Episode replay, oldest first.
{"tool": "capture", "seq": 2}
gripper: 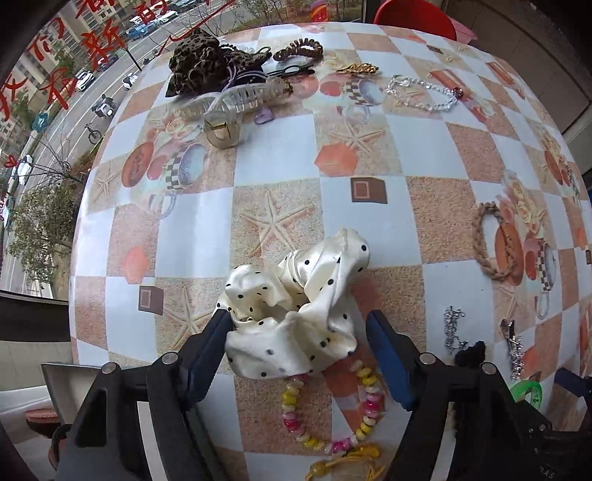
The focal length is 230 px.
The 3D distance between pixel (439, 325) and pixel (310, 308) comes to 9.4 cm.
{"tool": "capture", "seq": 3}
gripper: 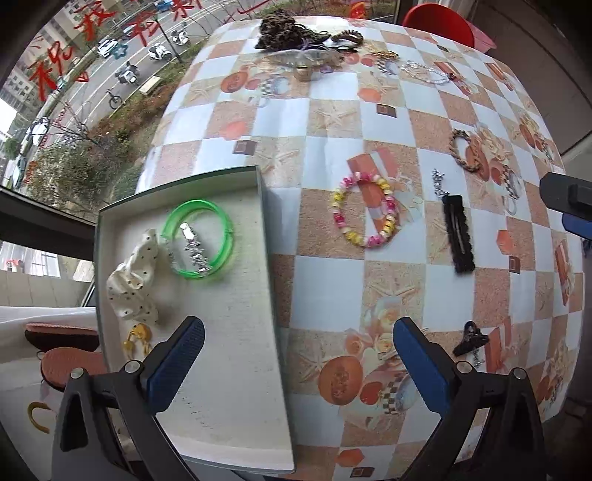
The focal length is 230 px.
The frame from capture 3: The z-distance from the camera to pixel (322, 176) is 22.0 cm.
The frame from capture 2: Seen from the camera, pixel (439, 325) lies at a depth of 12.6 cm.
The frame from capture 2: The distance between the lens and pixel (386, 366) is 8.1 cm.
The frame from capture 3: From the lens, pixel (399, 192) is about 21.1 cm away.
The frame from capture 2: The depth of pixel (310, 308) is 10.1 cm.
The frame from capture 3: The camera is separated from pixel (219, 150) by 23.3 cm.
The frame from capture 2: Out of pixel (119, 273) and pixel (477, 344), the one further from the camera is pixel (119, 273).
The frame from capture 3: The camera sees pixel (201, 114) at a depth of 24.6 cm.
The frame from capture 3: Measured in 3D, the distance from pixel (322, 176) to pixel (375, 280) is 11.3 cm.
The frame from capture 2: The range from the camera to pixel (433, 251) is 13.7 cm.
